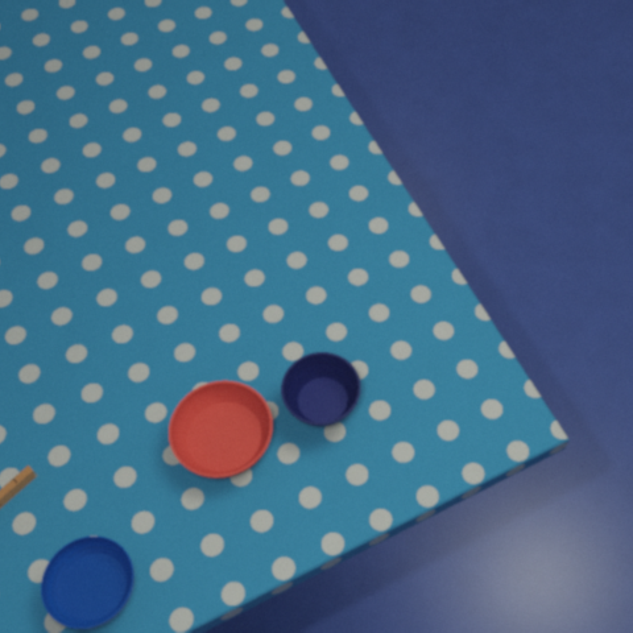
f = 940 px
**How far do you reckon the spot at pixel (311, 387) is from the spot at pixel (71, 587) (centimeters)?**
31.1

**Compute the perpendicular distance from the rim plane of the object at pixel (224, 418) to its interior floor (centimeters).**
2.3

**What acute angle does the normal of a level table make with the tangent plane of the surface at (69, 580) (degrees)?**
88

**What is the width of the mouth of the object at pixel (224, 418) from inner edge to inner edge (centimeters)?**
10.2

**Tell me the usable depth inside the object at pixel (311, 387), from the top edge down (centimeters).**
3.1

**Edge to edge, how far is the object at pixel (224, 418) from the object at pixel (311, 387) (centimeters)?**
1.7

